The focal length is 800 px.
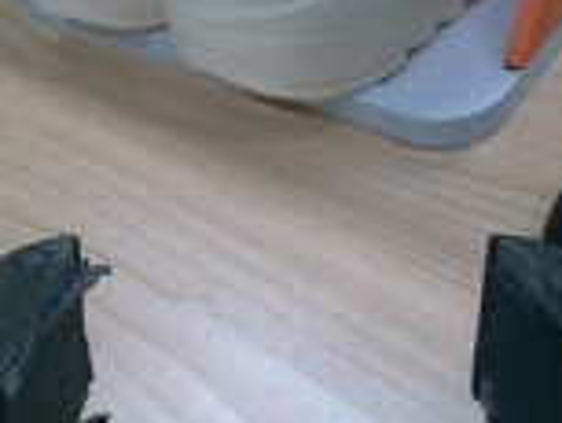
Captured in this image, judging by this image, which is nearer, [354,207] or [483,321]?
[483,321]

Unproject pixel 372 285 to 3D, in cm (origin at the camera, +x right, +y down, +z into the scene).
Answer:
(2.6, 2.1, 23.3)

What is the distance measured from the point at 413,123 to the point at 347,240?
4.5 centimetres

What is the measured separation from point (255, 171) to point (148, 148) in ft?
0.147

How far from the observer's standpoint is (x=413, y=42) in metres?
0.270

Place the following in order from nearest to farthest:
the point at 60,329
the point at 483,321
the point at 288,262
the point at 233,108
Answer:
the point at 60,329 < the point at 483,321 < the point at 288,262 < the point at 233,108

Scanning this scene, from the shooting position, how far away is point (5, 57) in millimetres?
353

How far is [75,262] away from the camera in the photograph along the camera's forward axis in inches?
3.73

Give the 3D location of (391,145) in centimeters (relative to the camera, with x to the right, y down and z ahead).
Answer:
(3.6, -2.1, 26.8)

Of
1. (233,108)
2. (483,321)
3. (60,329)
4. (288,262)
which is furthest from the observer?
(233,108)

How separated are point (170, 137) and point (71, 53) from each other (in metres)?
0.081

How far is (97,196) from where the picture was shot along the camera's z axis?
281mm

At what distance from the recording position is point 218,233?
25.8cm

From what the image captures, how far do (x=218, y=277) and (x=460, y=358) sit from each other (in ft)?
0.252

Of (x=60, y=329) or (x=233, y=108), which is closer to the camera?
(x=60, y=329)

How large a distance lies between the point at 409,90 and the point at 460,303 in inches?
3.08

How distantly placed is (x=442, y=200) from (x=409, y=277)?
3.0 centimetres

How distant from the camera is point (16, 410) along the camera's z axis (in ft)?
0.226

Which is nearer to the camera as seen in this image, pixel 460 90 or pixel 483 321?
pixel 483 321

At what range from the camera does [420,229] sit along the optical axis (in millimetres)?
243

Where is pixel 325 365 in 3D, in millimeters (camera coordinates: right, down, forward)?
(12, 42, 218)

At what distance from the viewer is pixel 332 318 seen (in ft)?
0.748

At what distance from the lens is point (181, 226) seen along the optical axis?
0.263 meters
